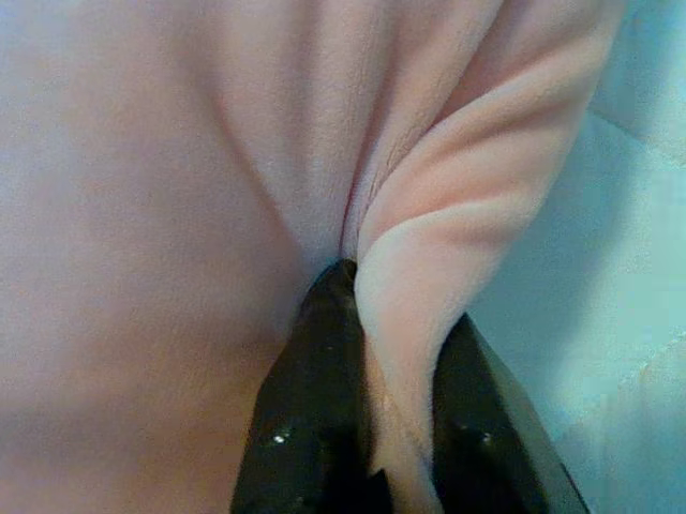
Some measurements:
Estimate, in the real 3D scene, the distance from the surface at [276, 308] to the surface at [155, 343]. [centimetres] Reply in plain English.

Looks like 2.3 centimeters.

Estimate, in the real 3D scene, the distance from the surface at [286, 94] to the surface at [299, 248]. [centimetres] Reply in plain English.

Looks like 3.0 centimeters.

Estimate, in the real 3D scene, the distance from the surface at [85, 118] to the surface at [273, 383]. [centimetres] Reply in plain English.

Looks like 5.3 centimeters.

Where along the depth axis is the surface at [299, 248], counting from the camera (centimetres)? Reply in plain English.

Maybe 8.8 centimeters.

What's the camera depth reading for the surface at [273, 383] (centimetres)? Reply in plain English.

Roughly 6.5 centimeters from the viewpoint.

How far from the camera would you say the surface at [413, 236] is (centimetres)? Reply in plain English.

It's 7.4 centimeters away.

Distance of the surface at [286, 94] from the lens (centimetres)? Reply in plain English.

Its depth is about 7.5 centimeters.

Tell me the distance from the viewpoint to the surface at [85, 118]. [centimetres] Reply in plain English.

Depth: 7.1 centimeters.

